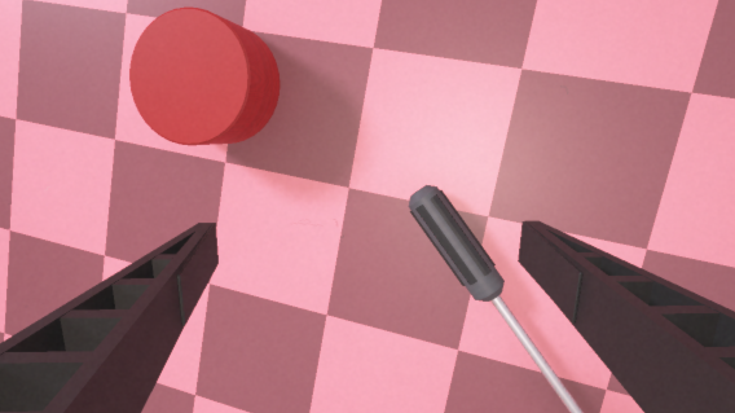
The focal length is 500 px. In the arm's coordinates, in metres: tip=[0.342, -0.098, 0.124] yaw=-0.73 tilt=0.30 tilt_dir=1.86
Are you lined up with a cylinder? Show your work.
Cylinder: pixel (203, 78)
Spot straight below the gripper: (401, 205)
Offset right in the image ≈ -0.072 m
Offset up in the image ≈ 0.051 m
Image right, in the arm's axes = (cos(yaw), sin(yaw)) = (cos(-0.73), sin(-0.73)) = (0.745, -0.667)
Image up, in the arm's axes = (-sin(yaw), cos(yaw)) = (0.667, 0.745)
Move = offset right * image right + offset up * image up = -0.072 * (0.745, -0.667) + 0.051 * (0.667, 0.745) = (-0.020, 0.086) m
New position = tip + move = (0.342, -0.098) + (-0.020, 0.086) = (0.322, -0.012) m
Distance to move = sqrt((-0.020)^2 + 0.086^2) = 0.088 m
Lined up (within 0.02 m)? 0.088 >= 0.02, so no
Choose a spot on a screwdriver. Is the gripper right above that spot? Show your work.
Screwdriver: pixel (479, 276)
Spot straight below the gripper: (401, 205)
Offset right in the image ≈ 0.033 m
Offset up in the image ≈ -0.024 m
Image right, in the arm's axes = (cos(yaw), sin(yaw)) = (cos(-0.73), sin(-0.73)) = (0.745, -0.667)
Image up, in the arm's axes = (-sin(yaw), cos(yaw)) = (0.667, 0.745)
Move = offset right * image right + offset up * image up = 0.033 * (0.745, -0.667) + (-0.024) * (0.667, 0.745) = (0.009, -0.040) m
New position = tip + move = (0.342, -0.098) + (0.009, -0.040) = (0.351, -0.138) m
Distance to move = sqrt(0.009^2 + (-0.040)^2) = 0.041 m
Lined up (within 0.02 m)? 0.041 >= 0.02, so no
